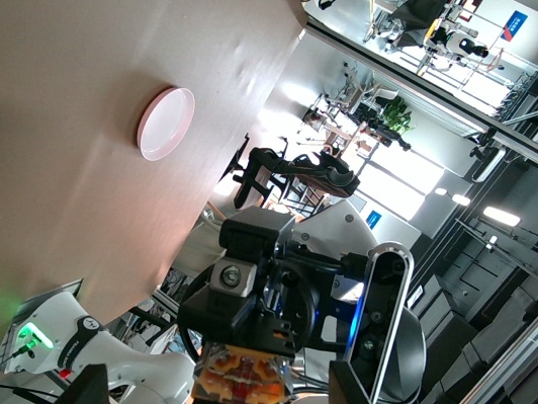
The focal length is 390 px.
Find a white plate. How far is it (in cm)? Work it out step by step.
Location: (165, 122)
Edge pixels: (146, 159), (182, 88)
Apparent span = √((182 - 146)² + (159 - 88)²) = 80 px
Real span ≈ 18.5 cm
Depth = focal length · real span / apparent span = 390 · 18.5 / 80 = 90.2 cm
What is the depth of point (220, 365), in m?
0.211
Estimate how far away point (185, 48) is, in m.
0.830
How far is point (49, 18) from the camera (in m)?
0.518
